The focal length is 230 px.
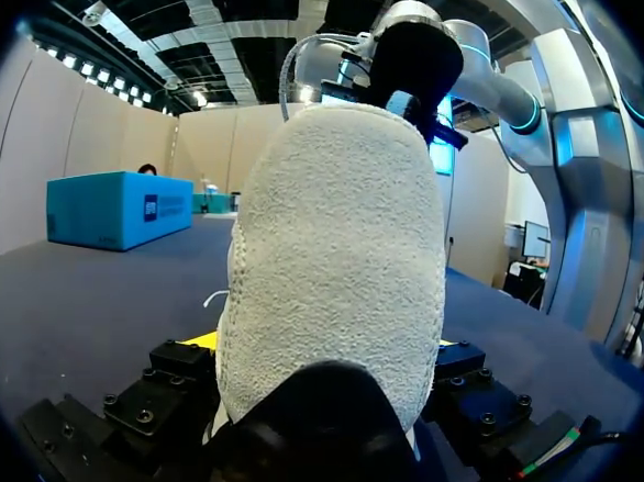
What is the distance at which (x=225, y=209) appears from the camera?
175.3 cm

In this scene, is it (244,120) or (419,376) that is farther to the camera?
(244,120)

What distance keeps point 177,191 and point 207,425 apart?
0.606 meters

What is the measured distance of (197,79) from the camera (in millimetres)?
3793

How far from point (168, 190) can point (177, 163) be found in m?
2.340

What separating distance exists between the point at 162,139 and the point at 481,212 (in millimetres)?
3755

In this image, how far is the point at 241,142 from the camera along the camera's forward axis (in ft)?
7.151

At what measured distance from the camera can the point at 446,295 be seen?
28.2 cm

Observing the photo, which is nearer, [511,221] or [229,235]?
[229,235]

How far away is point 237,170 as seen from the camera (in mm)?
2231

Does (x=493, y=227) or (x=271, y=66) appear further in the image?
(x=271, y=66)

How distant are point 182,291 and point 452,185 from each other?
2.532 m

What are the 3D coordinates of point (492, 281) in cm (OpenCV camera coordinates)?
(210.7, 49.5, 227.0)

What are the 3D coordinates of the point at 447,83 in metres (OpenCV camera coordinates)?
(0.098, -0.122, 0.130)

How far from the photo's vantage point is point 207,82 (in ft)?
12.900

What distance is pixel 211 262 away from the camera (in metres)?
0.324

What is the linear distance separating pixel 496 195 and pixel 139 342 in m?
2.974

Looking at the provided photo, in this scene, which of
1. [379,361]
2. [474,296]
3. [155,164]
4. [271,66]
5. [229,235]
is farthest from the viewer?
[271,66]

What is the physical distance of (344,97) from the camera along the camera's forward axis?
0.169 m

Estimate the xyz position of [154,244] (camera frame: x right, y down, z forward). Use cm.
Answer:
(-33.1, 0.6, 37.4)

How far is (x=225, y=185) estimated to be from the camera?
2.259m

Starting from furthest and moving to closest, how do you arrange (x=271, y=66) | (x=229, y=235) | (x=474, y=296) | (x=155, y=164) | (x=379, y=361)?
(x=271, y=66) → (x=155, y=164) → (x=229, y=235) → (x=474, y=296) → (x=379, y=361)

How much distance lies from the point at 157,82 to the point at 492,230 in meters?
6.882
